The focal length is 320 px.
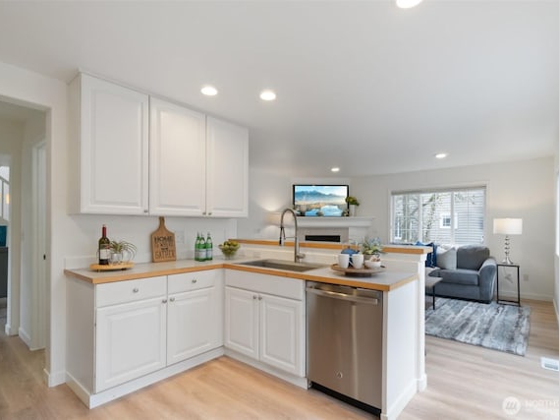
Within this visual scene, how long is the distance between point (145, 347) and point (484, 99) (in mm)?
3396

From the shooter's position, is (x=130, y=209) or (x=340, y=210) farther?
(x=340, y=210)

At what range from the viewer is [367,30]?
176 centimetres

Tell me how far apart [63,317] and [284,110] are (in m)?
2.55

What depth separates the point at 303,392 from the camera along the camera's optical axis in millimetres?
2309

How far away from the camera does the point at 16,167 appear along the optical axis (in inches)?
134

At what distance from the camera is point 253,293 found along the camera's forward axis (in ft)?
8.65

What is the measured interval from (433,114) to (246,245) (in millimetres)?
2321

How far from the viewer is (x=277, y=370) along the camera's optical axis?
253 cm

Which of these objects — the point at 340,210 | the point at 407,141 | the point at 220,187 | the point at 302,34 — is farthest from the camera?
the point at 340,210

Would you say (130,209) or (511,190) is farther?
(511,190)

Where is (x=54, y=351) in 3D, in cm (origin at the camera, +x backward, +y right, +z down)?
(-243, -173, 109)

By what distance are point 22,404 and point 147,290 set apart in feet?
3.55

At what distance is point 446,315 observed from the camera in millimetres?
4256

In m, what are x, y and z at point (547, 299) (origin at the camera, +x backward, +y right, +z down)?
(-5.00, 4.21, 1.41)

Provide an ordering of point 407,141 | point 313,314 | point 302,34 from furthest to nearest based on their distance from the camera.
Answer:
point 407,141
point 313,314
point 302,34

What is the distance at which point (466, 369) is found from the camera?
2705 mm

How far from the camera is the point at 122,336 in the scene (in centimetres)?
224

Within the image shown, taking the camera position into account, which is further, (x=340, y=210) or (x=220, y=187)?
(x=340, y=210)

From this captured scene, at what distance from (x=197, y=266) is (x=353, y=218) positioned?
4626 millimetres

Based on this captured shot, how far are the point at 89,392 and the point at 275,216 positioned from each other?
15.6 ft

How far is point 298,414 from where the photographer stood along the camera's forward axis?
6.74 ft

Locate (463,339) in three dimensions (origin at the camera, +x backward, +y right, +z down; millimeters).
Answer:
(-3358, 1942, 1371)
